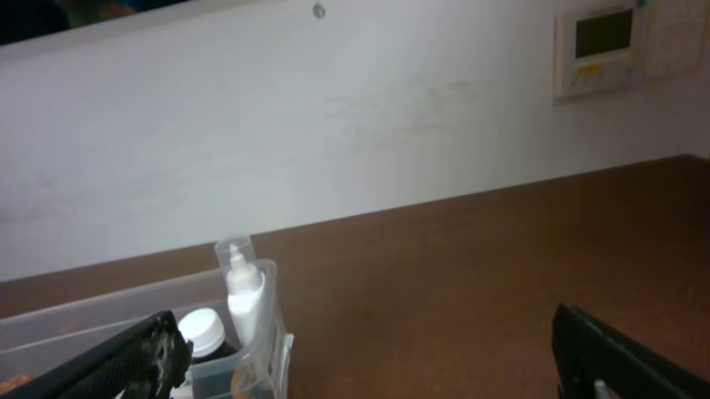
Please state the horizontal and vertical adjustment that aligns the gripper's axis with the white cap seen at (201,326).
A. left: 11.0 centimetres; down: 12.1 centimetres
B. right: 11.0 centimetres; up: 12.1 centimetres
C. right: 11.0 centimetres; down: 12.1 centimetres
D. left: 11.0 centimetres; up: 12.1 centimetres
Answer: A. left: 11.0 centimetres; down: 12.1 centimetres
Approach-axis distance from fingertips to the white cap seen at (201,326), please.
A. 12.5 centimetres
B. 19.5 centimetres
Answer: A. 12.5 centimetres
